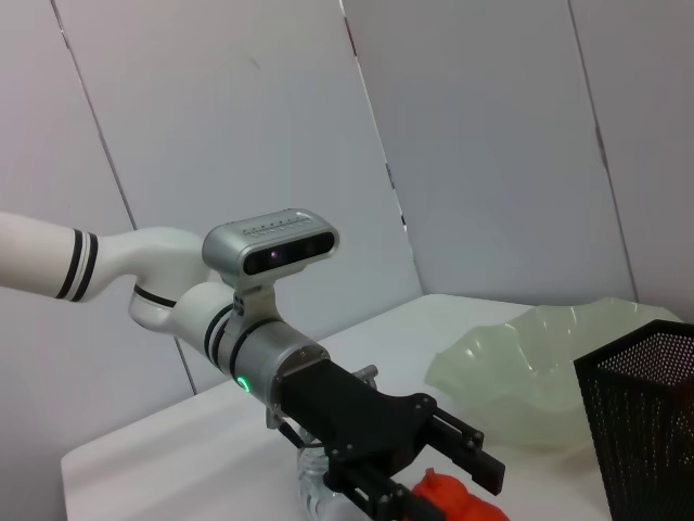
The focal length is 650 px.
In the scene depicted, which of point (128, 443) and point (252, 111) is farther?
point (252, 111)

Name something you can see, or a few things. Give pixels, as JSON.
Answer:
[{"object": "orange", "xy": [455, 505]}]

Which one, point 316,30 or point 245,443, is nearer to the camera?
point 245,443

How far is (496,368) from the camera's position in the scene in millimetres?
637

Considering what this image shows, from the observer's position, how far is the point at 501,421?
0.54m

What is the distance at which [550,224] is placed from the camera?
0.81m

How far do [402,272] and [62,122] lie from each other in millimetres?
550

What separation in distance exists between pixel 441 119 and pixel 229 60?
1.047 feet

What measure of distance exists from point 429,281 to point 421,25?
40.1 cm

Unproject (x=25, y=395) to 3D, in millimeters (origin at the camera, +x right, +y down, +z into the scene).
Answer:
(-408, 166, 823)

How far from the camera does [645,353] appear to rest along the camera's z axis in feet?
1.31

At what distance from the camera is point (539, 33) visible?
729 mm

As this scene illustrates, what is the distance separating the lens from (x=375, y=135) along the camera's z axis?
3.522ft

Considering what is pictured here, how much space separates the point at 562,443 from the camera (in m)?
0.50

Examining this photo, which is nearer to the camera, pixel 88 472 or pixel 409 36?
pixel 88 472

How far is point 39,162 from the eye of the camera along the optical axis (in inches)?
33.00

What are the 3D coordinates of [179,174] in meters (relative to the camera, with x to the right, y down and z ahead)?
(-0.244, -0.123, 0.921)

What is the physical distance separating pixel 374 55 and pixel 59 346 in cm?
61.2
